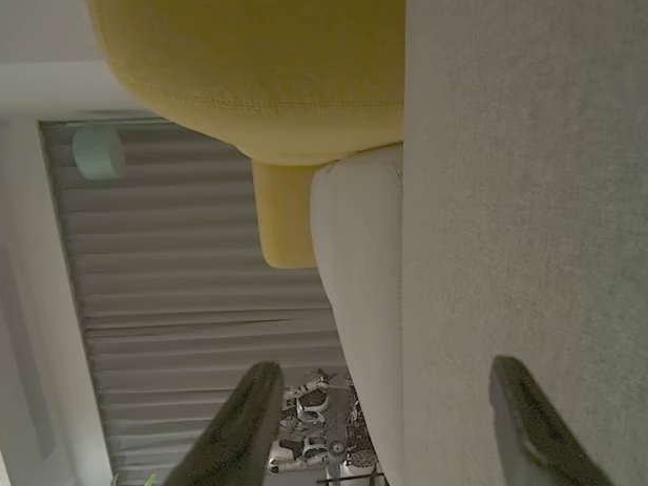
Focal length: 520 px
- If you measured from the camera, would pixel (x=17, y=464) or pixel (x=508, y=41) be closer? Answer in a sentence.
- Pixel (x=508, y=41) is closer.
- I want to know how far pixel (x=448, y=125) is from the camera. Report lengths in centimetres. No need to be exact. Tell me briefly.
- About 28 centimetres from the camera.
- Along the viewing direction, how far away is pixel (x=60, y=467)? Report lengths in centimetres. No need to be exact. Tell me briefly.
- 391 centimetres or so.
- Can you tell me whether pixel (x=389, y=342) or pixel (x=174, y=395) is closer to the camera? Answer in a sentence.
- Pixel (x=389, y=342) is closer.
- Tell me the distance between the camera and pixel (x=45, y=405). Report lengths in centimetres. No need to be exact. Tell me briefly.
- Roughly 385 centimetres from the viewpoint.
